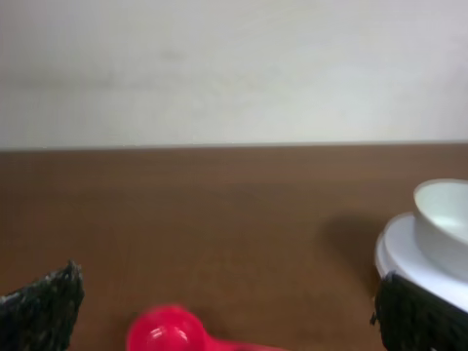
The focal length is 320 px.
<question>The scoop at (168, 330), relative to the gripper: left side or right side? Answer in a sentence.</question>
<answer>With the gripper as reference, the scoop at (168, 330) sits to the left.</answer>
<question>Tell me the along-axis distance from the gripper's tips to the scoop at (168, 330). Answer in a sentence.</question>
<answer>The fingertips would draw even with the scoop at (168, 330) after a forward move of 10.8 cm.</answer>
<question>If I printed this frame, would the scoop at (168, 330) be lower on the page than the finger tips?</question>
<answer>Yes.</answer>
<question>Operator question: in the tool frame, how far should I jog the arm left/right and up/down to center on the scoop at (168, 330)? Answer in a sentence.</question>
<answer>The in-plane displacement from the gripper axis to the scoop at (168, 330) amounts to 5.5 cm left and 15.9 cm down.</answer>
